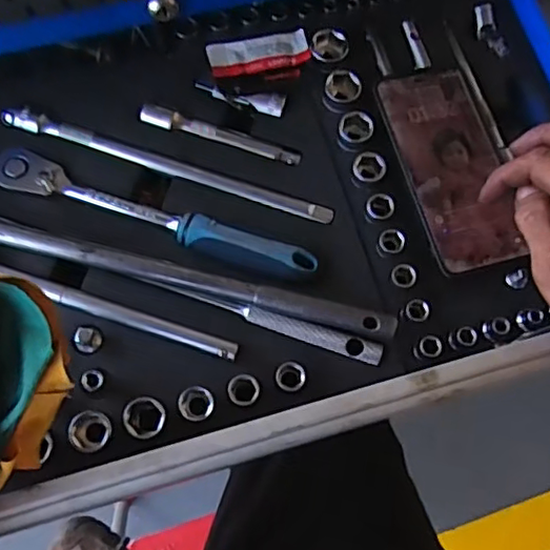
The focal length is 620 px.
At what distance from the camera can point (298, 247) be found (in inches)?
16.99

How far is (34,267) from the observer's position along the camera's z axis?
427 mm

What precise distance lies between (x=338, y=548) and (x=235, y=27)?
0.41 metres

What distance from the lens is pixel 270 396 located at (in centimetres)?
39.9

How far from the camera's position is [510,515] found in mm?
1165

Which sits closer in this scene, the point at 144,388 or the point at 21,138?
the point at 144,388

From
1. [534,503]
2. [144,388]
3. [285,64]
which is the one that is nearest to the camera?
[144,388]

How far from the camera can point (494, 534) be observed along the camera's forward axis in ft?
3.85

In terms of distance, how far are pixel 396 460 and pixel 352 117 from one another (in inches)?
11.36

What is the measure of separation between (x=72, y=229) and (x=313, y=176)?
0.597ft

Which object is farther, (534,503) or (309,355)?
(534,503)

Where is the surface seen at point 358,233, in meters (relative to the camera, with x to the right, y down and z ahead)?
(0.060, -0.030, 0.449)

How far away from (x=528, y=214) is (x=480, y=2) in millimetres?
237

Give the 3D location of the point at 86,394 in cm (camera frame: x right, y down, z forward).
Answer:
(-12.2, 7.8, 39.8)

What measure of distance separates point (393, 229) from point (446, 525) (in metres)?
0.96

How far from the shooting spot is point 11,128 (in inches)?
18.21

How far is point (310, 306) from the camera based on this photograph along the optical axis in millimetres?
418

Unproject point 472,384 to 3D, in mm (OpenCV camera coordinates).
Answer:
(126, 69, 389)

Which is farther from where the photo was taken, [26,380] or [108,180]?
[108,180]

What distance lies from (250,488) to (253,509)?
0.02 meters

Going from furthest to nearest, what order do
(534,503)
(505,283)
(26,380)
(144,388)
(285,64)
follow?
(534,503) > (285,64) > (505,283) > (144,388) > (26,380)

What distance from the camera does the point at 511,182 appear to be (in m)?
0.40

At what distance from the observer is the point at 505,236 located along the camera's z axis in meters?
0.44
